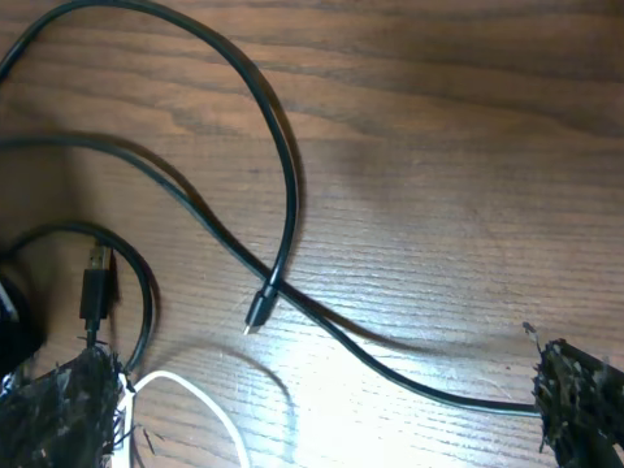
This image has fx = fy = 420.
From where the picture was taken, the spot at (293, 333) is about 20.7 centimeters away.
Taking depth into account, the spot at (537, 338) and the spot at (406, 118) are 10.9 centimeters apart.
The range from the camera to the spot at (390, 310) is 19.2 centimeters.
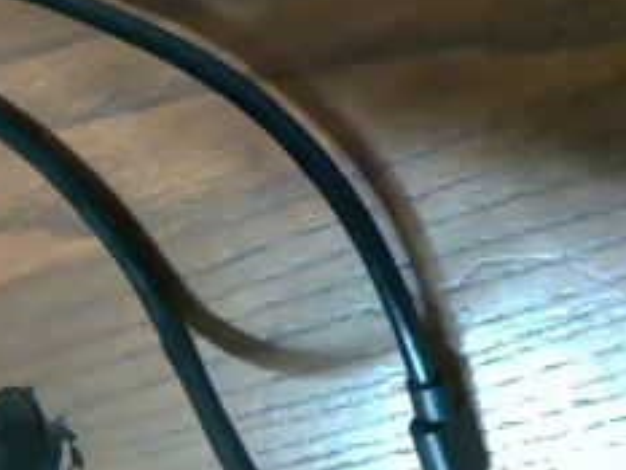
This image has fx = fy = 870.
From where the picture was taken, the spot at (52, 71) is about 15.6 centimeters away.
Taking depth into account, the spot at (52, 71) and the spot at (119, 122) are 1.6 centimeters apart.
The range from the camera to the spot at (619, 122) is 13.1 centimeters.
